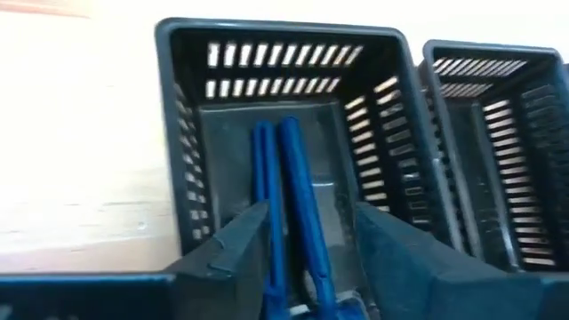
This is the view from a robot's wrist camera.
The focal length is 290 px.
camera depth of pixel (117,255) = 143 mm
deeper object, pixel (251,252) vs pixel (137,224) = pixel (137,224)
farther of pixel (515,164) and pixel (295,208) = pixel (515,164)
pixel (28,29) depth = 145 mm
